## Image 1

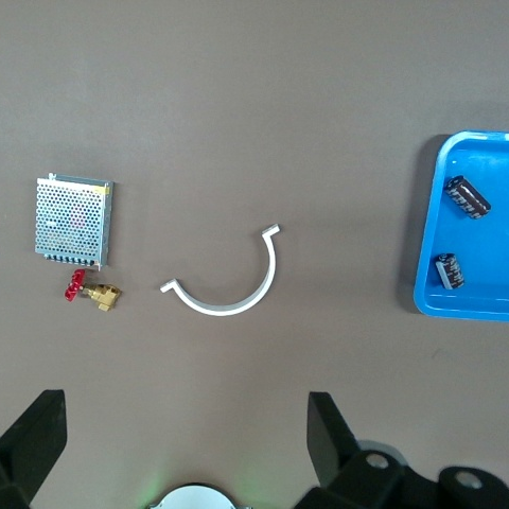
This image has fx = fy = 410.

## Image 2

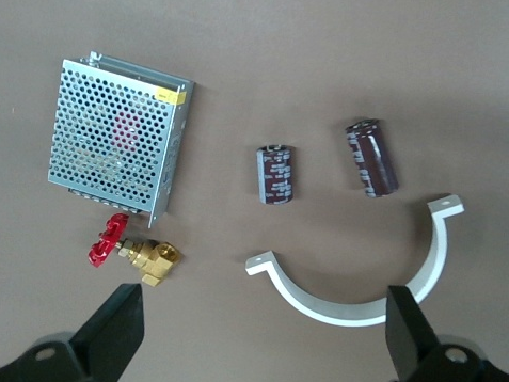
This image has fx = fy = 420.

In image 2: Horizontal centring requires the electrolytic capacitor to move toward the left.
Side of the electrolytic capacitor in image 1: right.
